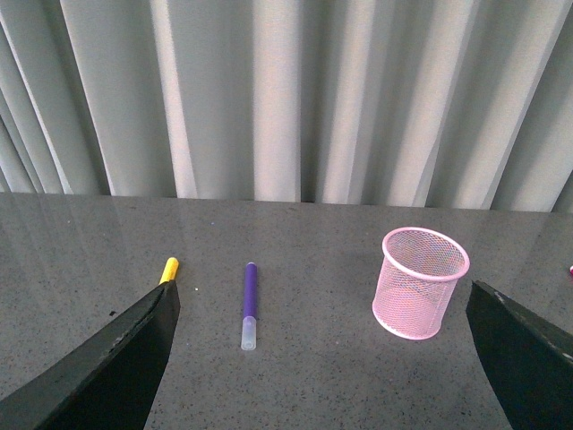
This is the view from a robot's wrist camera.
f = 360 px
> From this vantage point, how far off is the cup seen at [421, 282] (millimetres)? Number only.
351
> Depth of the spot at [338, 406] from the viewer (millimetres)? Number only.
328
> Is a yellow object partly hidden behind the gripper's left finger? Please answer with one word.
Yes
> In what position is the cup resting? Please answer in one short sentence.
The cup is standing upright.
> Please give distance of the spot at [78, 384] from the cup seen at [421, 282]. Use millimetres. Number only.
336
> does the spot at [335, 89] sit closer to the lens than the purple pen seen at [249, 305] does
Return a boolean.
false
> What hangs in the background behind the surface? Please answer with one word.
Curtain
